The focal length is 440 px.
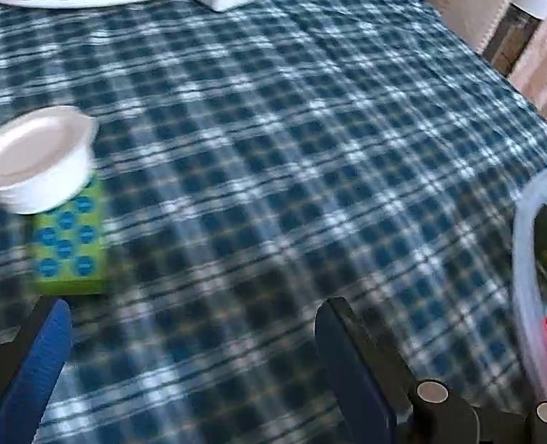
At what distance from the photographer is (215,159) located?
0.774 feet

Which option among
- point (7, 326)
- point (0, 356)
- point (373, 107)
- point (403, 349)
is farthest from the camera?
point (373, 107)

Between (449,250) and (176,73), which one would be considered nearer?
(449,250)

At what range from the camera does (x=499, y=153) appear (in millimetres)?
306

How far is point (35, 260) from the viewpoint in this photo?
0.537 feet

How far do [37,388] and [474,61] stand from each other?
44.1 centimetres

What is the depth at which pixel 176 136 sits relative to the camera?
239 mm

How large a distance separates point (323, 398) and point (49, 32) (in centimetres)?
29.2

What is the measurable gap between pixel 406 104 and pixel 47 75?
250 mm

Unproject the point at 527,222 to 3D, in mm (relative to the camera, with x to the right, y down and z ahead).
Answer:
(149, 3, 227)

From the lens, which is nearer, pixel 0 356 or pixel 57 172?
pixel 0 356

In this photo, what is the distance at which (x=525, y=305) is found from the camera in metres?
0.20

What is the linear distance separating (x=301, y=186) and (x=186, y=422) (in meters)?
0.14

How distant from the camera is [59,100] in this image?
23.3 centimetres

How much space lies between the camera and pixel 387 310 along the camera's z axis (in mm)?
211

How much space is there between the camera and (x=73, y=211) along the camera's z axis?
181 millimetres

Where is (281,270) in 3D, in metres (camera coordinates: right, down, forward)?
(0.004, 0.023, 0.208)
